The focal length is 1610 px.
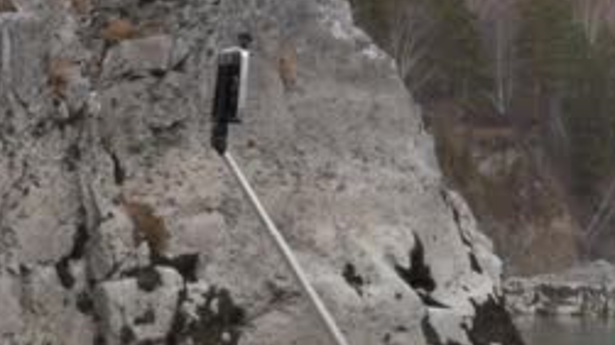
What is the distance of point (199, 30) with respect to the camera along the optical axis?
589 inches

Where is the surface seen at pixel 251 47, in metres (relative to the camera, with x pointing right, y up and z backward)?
(-0.53, 1.19, -15.39)

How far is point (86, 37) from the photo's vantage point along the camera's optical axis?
14145 mm

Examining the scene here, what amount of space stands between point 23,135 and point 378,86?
5933mm

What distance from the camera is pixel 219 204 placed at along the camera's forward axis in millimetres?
13943

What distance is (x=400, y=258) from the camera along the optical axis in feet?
51.7

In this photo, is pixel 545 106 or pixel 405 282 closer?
pixel 405 282

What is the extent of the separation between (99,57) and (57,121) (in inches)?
77.1

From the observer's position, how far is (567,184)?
7681cm

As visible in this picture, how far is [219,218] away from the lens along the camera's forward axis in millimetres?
13901

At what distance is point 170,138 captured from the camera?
46.5ft

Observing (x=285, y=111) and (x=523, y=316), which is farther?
(x=523, y=316)

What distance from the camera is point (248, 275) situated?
1387 cm

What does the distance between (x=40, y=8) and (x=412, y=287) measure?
5016 millimetres

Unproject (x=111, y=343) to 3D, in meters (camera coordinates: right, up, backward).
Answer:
(-1.51, -1.33, -12.56)

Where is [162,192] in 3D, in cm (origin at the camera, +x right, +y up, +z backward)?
(-122, -17, -1379)

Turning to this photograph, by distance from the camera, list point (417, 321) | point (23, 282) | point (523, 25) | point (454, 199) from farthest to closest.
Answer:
point (523, 25) → point (454, 199) → point (417, 321) → point (23, 282)

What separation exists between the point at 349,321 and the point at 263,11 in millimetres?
3274

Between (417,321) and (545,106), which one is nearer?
(417,321)

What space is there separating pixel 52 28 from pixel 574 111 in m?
65.8

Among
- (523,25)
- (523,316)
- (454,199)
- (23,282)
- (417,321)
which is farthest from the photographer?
(523,25)

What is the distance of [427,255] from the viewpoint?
16178 mm

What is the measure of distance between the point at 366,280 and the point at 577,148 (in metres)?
63.3
